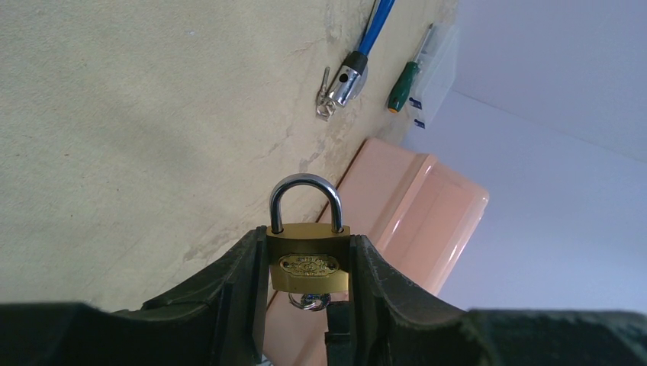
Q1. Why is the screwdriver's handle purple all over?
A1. It isn't purple; the screwdriver's handle is dark green with an orange end.

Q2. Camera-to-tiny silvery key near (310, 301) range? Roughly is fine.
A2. 15cm

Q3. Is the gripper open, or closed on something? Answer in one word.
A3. Closed

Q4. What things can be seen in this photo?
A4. A padlock held in a black gripper, a cable lock with keys, a screwdriver, a pinkish plastic box and a clear-looking case are on or above a beige surface.

